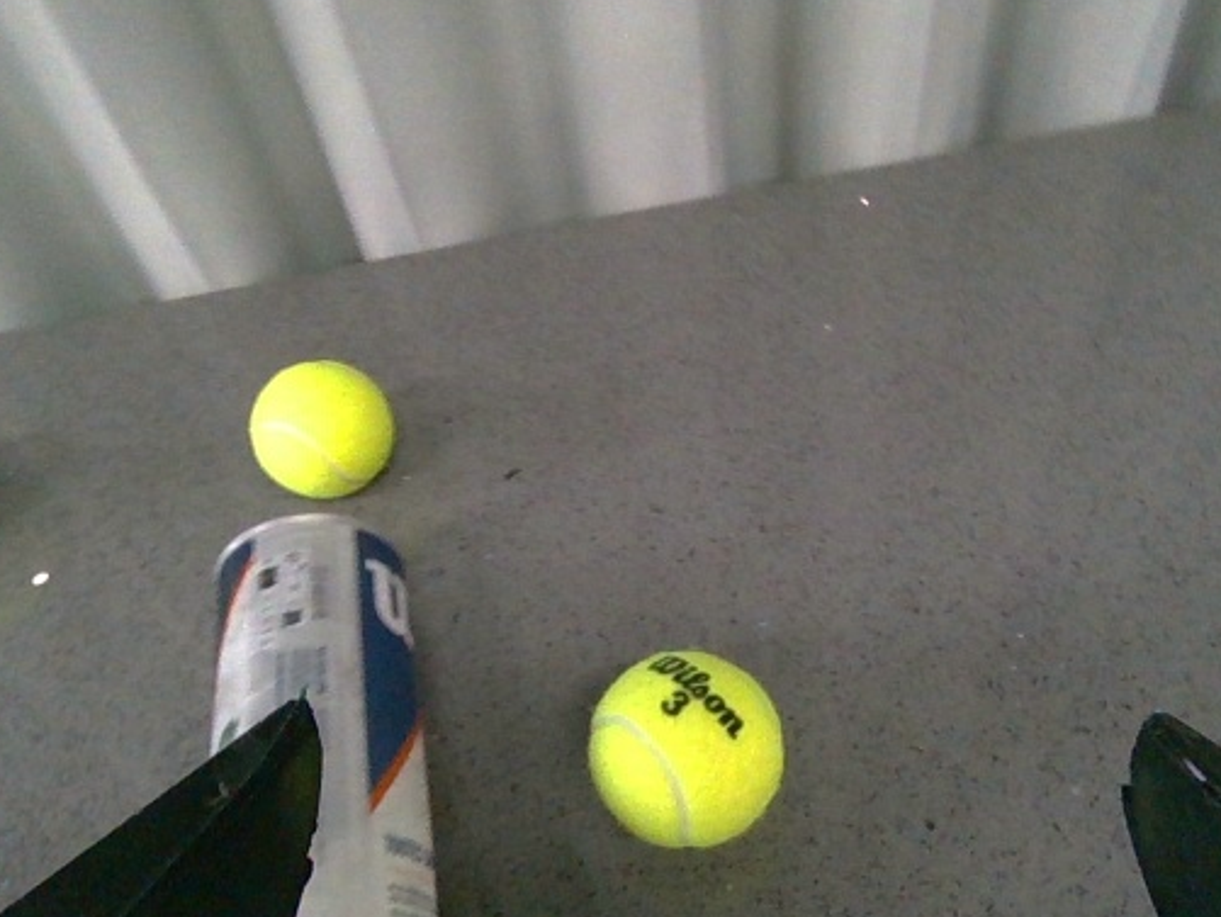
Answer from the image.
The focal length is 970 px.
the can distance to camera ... 13.9 inches
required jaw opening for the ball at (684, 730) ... 2.5 inches
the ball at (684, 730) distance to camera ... 12.2 inches
